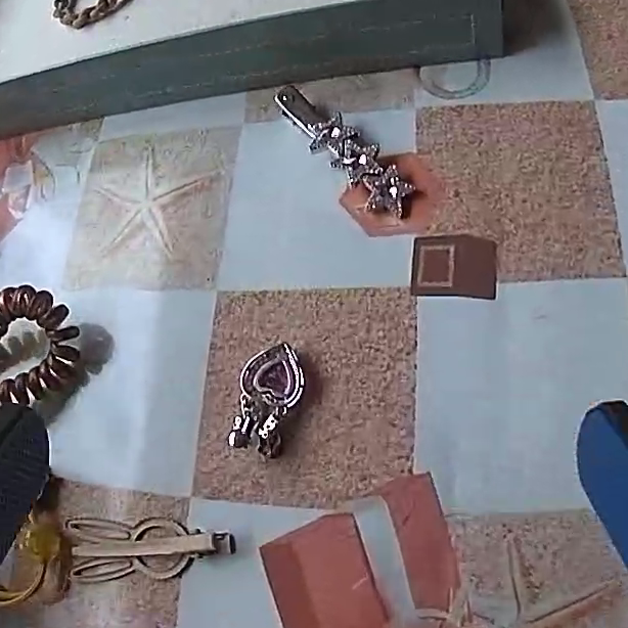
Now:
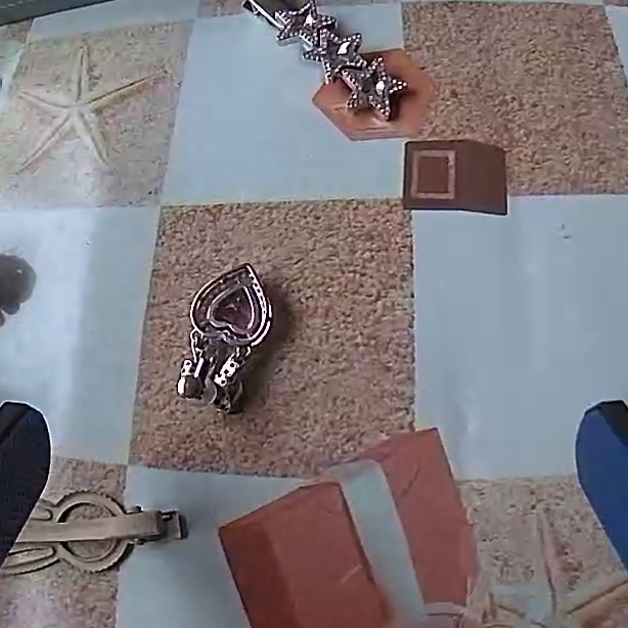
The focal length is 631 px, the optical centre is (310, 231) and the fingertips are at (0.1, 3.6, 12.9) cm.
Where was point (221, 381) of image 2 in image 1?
[263, 434]
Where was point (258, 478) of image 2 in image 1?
[291, 508]
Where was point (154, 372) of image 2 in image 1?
[212, 425]
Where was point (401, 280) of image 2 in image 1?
[406, 354]
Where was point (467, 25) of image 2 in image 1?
[471, 128]
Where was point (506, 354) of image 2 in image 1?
[489, 414]
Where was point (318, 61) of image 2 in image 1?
[343, 168]
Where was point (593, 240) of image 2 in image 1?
[568, 319]
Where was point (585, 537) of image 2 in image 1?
[546, 562]
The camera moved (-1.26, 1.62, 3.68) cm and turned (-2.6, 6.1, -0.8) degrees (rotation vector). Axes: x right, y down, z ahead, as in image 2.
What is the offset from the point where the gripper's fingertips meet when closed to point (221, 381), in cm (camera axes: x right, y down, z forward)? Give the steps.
In image 1: (263, 434)
Lens distortion: small
Corrected for the turn = (263, 434) rotated by (2.6, -6.1, 0.8) degrees = (193, 404)
Disparity in x = 193 - 221 = -28 px
Pixels from centre = 193 - 310 = -117 px
Depth = (focal length * move right - pixels from centre * move ahead) / disparity = (631 * (-1.26) - (-117) * 3.68) / (-28) = (-795.06 - (-430.56)) / (-28) = -364.5 / (-28) = 13.0 cm
Right of the camera = (x - centre x) * depth / focal length = (221 - 310) * 13.0 / 631 = -1.8 cm
Down from the camera = (y - centre y) * depth / focal length = (381 - 231) * 13.0 / 631 = 3.1 cm
Offset = (right, down, depth) - fingertips = (-1.8, 3.1, 13.0) - (0.1, 3.6, 12.9) = (-1.9, -0.5, 0.1) cm
If I closed now, would that point be between the fingertips? maybe
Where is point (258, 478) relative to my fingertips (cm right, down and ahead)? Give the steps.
In image 1: (291, 508)
Lens distortion: significant, but it mostly cancels in the depth
Corrected for the turn = (291, 508) rotated by (2.6, -6.1, 0.8) degrees = (221, 476)
Disparity in x = 221 - 258 = -37 px
Pixels from centre = 221 - 310 = -89 px
Depth = (focal length * move right - pixels from centre * move ahead) / disparity = (631 * (-1.26) - (-89) * 3.68) / (-37) = (-795.06 - (-327.52)) / (-37) = -467.54 / (-37) = 12.6 cm
Right of the camera: about -1.1 cm
Down from the camera: about 5.2 cm
Offset = (right, down, depth) - fingertips = (-1.1, 5.2, 12.6) - (0.1, 3.6, 12.9) = (-1.2, 1.6, -0.3) cm
If I closed now, would that point be between the fingertips? maybe
